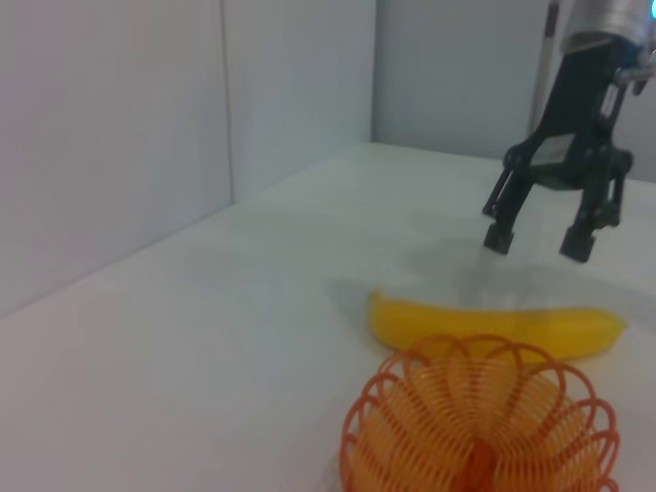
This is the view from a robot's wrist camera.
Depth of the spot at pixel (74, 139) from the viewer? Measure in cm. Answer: 51.2 centimeters or so.
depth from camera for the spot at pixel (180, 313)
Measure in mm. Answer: It's roughly 497 millimeters from the lens.
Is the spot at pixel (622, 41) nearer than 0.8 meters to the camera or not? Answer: yes
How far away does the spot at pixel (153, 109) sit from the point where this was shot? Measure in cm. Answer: 57.8 centimeters from the camera.
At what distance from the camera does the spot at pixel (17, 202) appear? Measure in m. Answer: It's about 0.480 meters away.
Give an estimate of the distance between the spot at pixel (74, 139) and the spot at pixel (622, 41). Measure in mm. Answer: 417 millimeters
